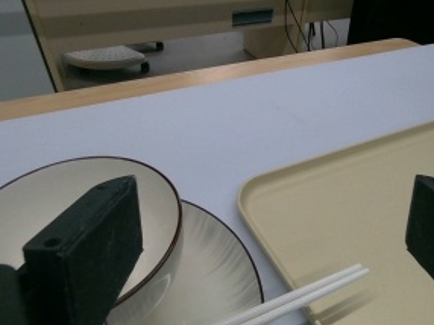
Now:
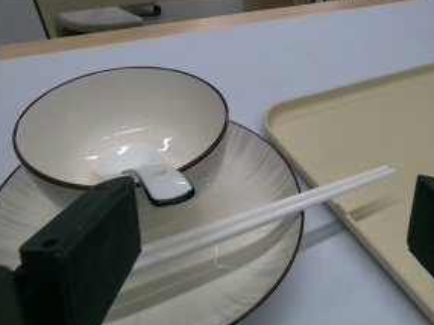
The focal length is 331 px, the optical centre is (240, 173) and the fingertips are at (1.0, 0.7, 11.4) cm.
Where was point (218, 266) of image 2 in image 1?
out of view
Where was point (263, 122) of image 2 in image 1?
[236, 200]
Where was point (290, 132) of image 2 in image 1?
[264, 211]
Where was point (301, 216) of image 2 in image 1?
out of view
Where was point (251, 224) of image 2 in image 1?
out of view
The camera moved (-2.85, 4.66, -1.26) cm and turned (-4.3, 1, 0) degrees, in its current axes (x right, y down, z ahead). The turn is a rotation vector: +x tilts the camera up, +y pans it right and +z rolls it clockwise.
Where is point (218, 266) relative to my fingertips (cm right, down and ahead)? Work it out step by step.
Match in image 1: out of view, so can't triangulate
Depth by eye ≈ 19.4 cm
Right of the camera = (x - centre x) × depth / focal length = (218 - 240) × 19.4 / 331 = -1.3 cm
Down from the camera = (y - centre y) × depth / focal length = (266 - 173) × 19.4 / 331 = 5.5 cm
Offset = (right, down, depth) - fingertips = (-1.3, 5.5, 19.4) - (1.0, 0.7, 11.4) = (-2.3, 4.8, 8.0) cm
Between the fingers? no
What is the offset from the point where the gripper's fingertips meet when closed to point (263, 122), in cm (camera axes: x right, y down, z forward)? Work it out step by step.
Match in image 1: (236, 200)
Lens distortion: small
Corrected for the turn = (236, 200) rotated by (4.3, -1, 0) degrees = (230, 175)
Parallax in y = 175 - 122 = 53 px
Pixels from centre = 175 - 173 = 2 px
Depth = (focal length × move down - pixels from centre × move ahead) / parallax = (331 × 4.66 - 2 × (-1.26)) / 53 = (1542.46 - (-2.52)) / 53 = 1544.98 / 53 = 29.2 cm
Right of the camera = (x - centre x) × depth / focal length = (263 - 240) × 29.2 / 331 = 2.0 cm
Down from the camera = (y - centre y) × depth / focal length = (122 - 173) × 29.2 / 331 = -4.5 cm
Offset = (right, down, depth) - fingertips = (2.0, -4.5, 29.2) - (1.0, 0.7, 11.4) = (1.0, -5.2, 17.8) cm
Between the fingers? no
